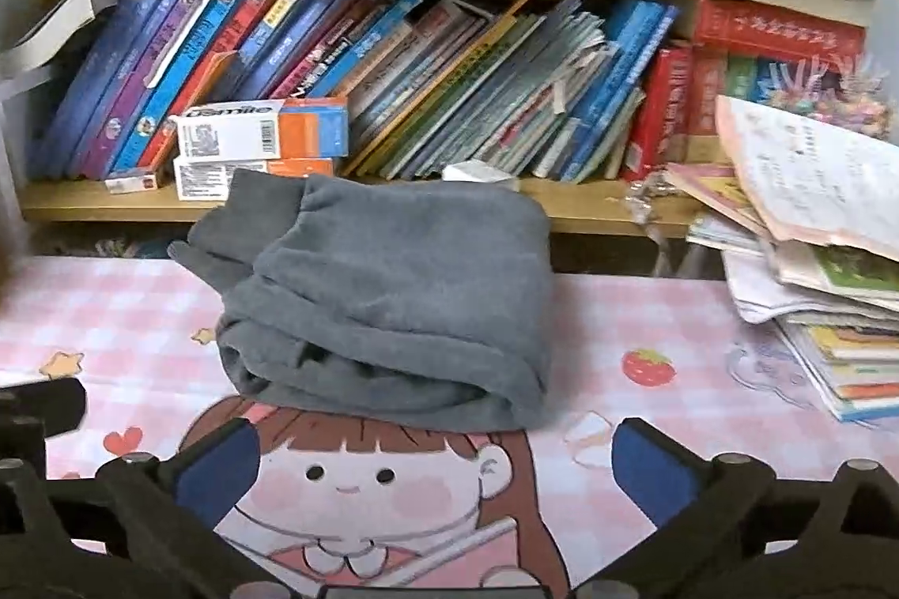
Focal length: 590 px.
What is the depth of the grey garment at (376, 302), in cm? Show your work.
True size ~ 18.5 cm
Endpoints: (220, 293), (549, 312)
Size in pixels = sqrt((549 - 220)**2 + (312 - 293)**2) = 330 px
Distance from the camera = focal length * true size / size in pixels = 590 * 18.5 / 330 = 33.1 cm
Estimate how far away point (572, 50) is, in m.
0.480
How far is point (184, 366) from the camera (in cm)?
36.6
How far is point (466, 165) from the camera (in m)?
0.502
